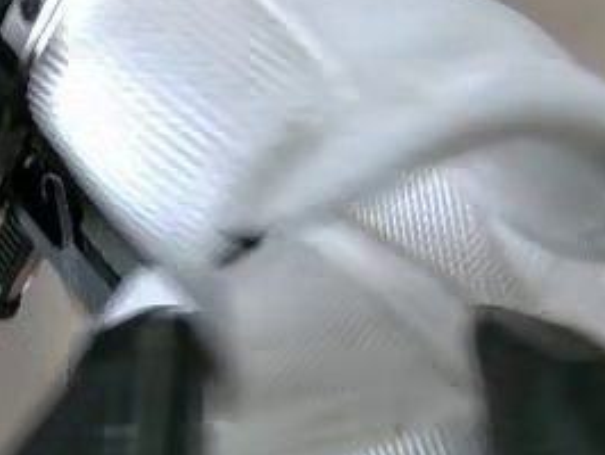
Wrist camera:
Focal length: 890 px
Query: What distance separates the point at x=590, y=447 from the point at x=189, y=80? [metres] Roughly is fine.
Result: 0.07 metres
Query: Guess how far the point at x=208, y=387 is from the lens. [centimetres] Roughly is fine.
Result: 8 centimetres
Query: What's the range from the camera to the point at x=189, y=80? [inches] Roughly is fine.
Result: 5 inches
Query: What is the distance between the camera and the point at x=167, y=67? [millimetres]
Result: 121 millimetres
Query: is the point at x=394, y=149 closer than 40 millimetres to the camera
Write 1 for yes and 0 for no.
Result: 0
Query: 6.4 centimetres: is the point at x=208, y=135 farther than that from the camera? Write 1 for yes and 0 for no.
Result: 1
